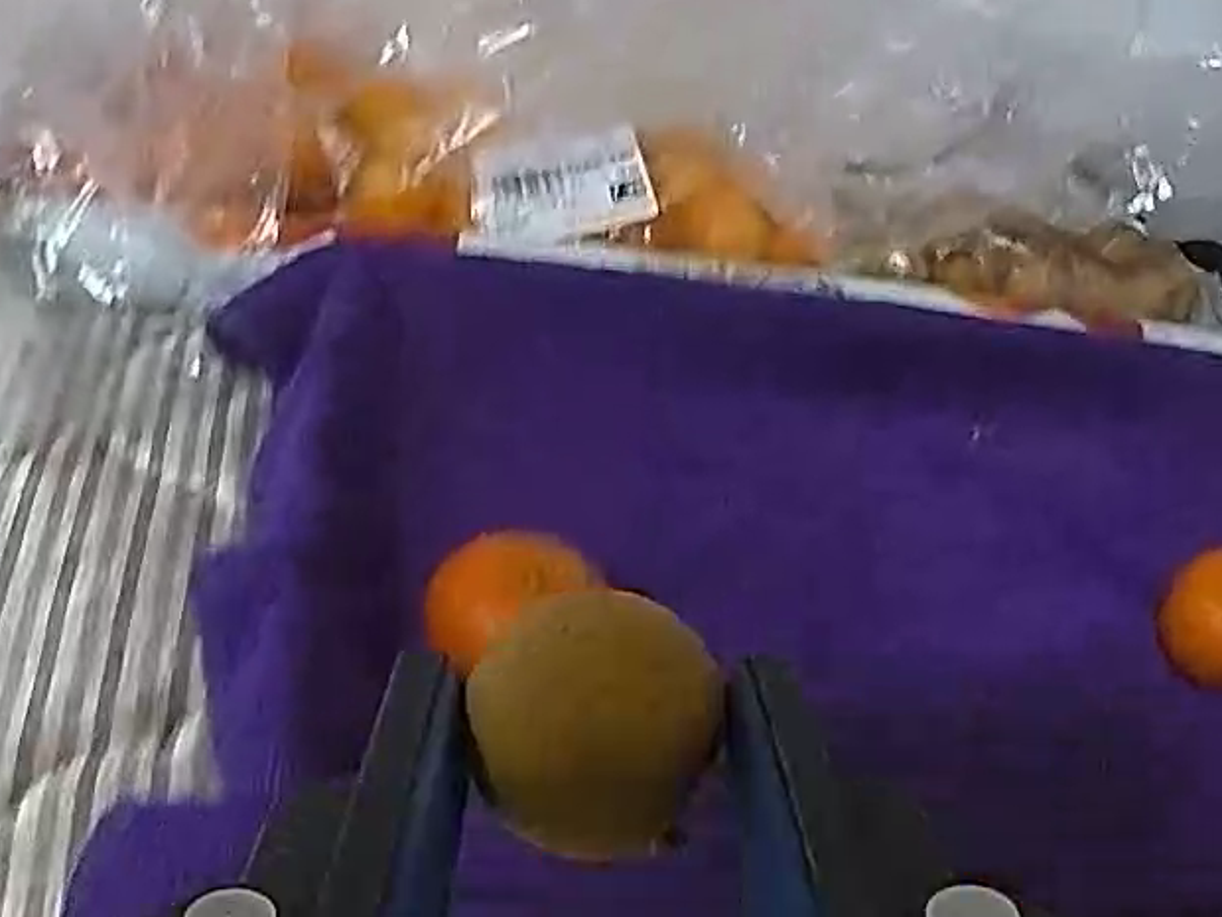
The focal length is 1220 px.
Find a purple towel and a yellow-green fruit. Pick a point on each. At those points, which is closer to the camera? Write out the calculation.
Purple towel: pixel (925, 509), depth ≈ 34.3 cm
Yellow-green fruit: pixel (596, 705), depth ≈ 10.7 cm
Comparison: 10.7 < 34.3
Closer to the camera: yellow-green fruit
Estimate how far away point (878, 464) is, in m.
0.354
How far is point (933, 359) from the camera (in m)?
0.370
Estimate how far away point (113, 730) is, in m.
0.240
